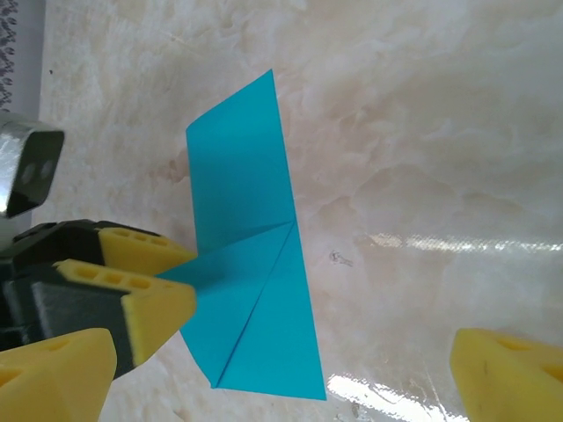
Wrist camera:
To line up with the thin folded paper sheet seen at (x=246, y=193), the gripper must shift left.
In the pointing direction, the distance still to close between the jaws and the thin folded paper sheet seen at (x=246, y=193) is 0.138 m.
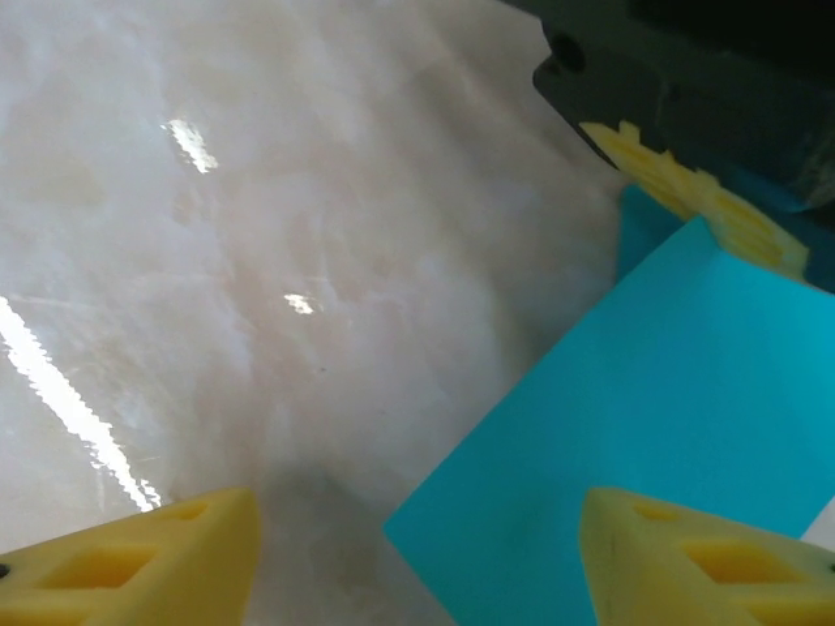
To line up with the sheet seen at (x=626, y=429), the gripper must shift right.
In the pointing direction, the distance still to close between the jaws and the sheet seen at (x=626, y=429) is 0.026 m.
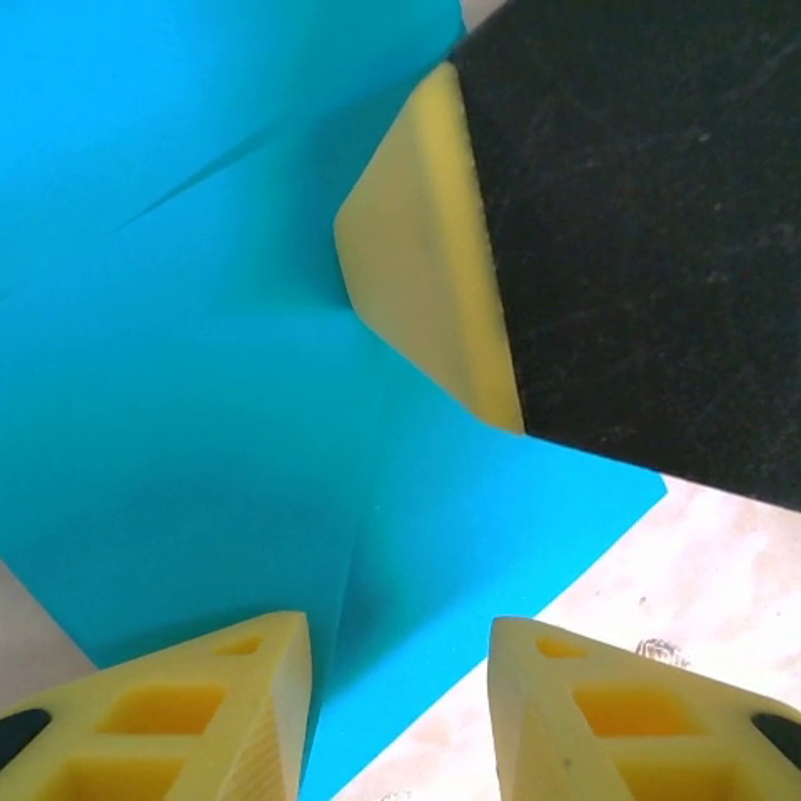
To line up with the sheet seen at (x=156, y=351), the gripper must shift left.
In the pointing direction, the distance still to close between the jaws and the sheet seen at (x=156, y=351) is 0.011 m.
